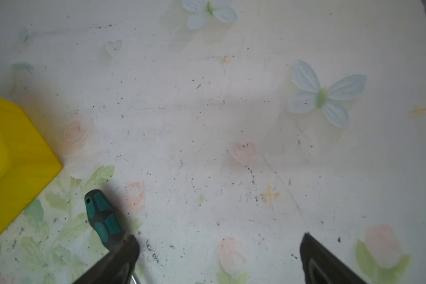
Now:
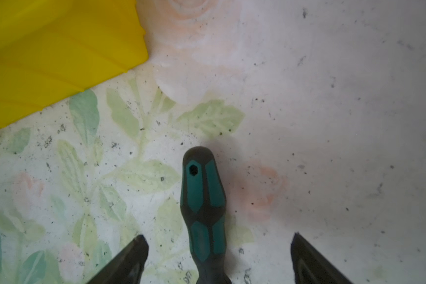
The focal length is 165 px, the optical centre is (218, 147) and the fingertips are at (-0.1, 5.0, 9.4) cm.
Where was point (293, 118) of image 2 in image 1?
[135, 155]
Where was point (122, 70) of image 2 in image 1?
[50, 179]
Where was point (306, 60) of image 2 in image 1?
[130, 131]
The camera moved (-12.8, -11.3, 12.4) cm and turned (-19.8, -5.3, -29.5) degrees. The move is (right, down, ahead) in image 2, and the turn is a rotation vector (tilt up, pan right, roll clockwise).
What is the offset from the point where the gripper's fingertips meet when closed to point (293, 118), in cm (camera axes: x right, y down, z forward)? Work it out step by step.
Match in image 1: (135, 155)
Lens distortion: small
With the camera's turn undone = (135, 155) rotated by (19.8, 5.3, 29.5) degrees = (169, 59)
Parallax in x = 169 - 293 = -124 px
Pixels from centre = 169 - 218 = -49 px
Depth = (focal length * move right - pixels from centre * move ahead) / parallax = (165 * (-12.8) - (-49) * 12.4) / (-124) = (-2112 - (-607.6)) / (-124) = -1504.4 / (-124) = 12.1 cm
Right of the camera = (x - centre x) * depth / focal length = (293 - 218) * 12.1 / 165 = 5.5 cm
Down from the camera = (y - centre y) * depth / focal length = (118 - 147) * 12.1 / 165 = -2.1 cm
Offset = (right, down, depth) - fingertips = (5.5, -2.1, 12.1) - (-0.1, 5.0, 9.4) = (5.6, -7.1, 2.7) cm
Between the fingers? no
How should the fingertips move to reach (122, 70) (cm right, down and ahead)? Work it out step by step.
Match in image 1: (50, 179)
Lens distortion: small
With the camera's turn undone = (50, 179) rotated by (19.8, 5.3, 29.5) degrees = (87, 41)
Parallax in x = 87 - 122 = -35 px
Pixels from centre = 87 - 218 = -131 px
Depth = (focal length * move right - pixels from centre * move ahead) / parallax = (165 * (-12.8) - (-131) * 12.4) / (-35) = (-2112 - (-1624.4)) / (-35) = -487.6 / (-35) = 13.9 cm
Right of the camera ~ -8.1 cm
Down from the camera ~ -6.2 cm
Offset = (right, down, depth) - fingertips = (-8.1, -6.2, 13.9) - (-0.1, 5.0, 9.4) = (-8.0, -11.2, 4.5) cm
Between the fingers? no
